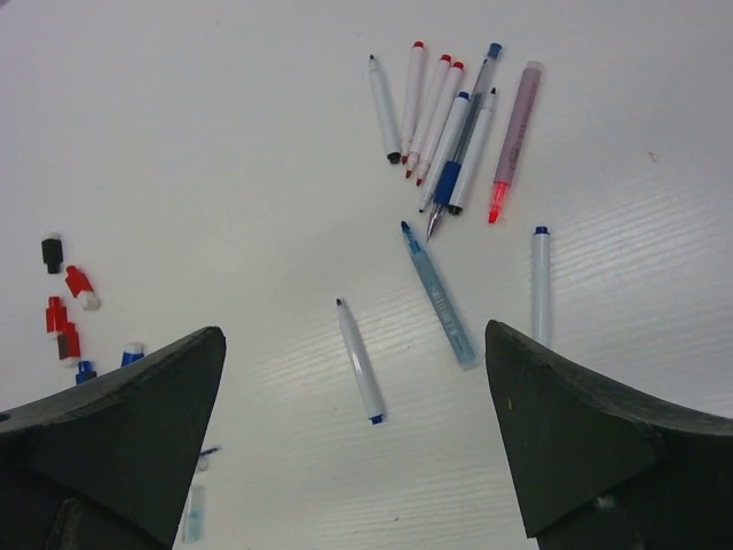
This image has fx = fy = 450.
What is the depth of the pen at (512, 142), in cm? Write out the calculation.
True size ≈ 11.3 cm
Edge pixels: (491, 223), (535, 60)
Size in pixels = sqrt((535 - 491)^2 + (223 - 60)^2) = 169 px
Distance from the camera = focal length * true size / size in pixels = 450 * 11.3 / 169 = 30.1 cm
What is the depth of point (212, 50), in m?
0.400
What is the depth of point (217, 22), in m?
0.403
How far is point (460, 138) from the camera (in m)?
0.303
